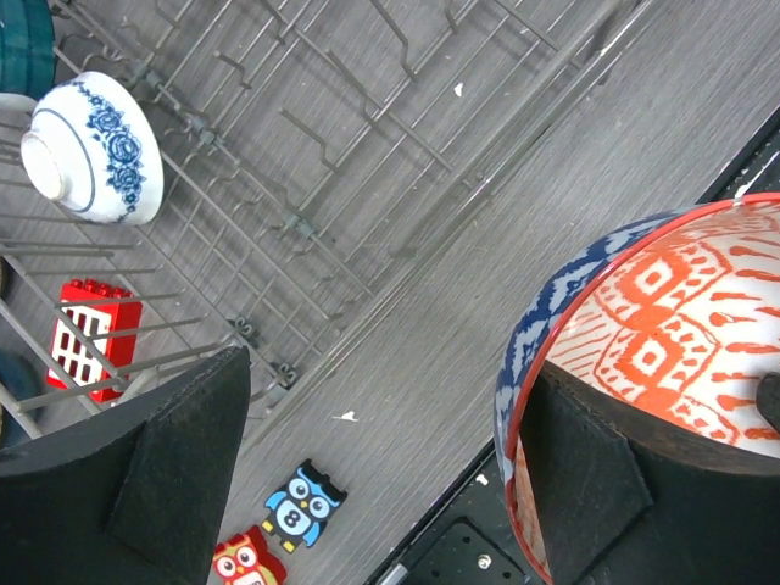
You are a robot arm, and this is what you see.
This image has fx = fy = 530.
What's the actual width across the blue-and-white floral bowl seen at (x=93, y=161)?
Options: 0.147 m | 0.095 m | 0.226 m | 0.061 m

0.095 m

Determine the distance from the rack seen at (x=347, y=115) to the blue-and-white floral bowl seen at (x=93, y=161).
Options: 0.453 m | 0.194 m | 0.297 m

0.194 m

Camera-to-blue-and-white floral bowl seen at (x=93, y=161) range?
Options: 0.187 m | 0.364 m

0.364 m

